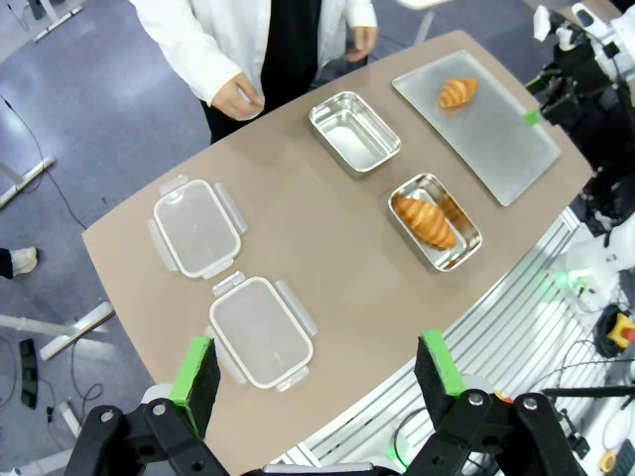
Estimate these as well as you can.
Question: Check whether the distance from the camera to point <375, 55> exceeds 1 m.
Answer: Yes.

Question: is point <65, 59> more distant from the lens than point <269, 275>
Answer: Yes.

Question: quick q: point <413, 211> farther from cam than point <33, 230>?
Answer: No.

